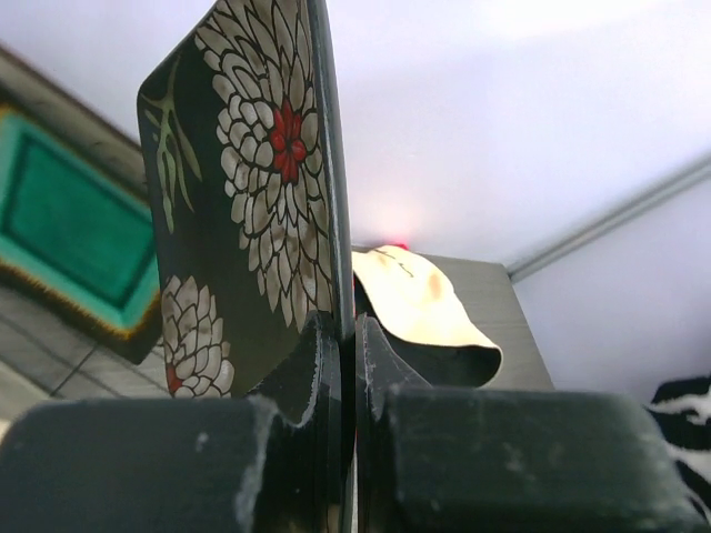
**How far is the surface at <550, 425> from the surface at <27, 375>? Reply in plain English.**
Roughly 0.482m.

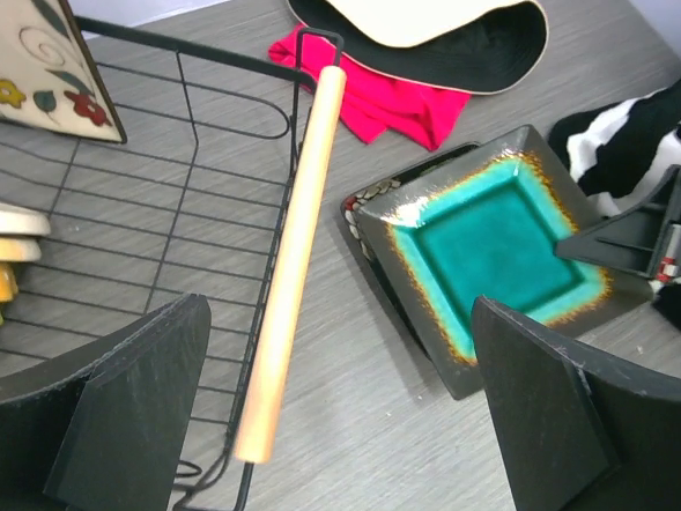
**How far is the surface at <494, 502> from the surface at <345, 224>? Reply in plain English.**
Roughly 0.300m.

